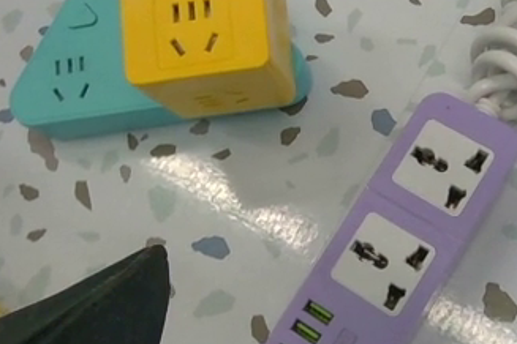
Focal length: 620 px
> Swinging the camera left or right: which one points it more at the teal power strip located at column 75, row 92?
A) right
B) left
B) left
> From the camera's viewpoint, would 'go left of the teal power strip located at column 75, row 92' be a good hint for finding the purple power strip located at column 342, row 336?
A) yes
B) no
B) no
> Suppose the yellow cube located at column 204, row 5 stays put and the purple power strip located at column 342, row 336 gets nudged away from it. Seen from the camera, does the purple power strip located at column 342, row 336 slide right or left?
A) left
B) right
B) right
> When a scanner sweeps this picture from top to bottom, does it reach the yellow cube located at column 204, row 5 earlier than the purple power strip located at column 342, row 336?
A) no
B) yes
B) yes
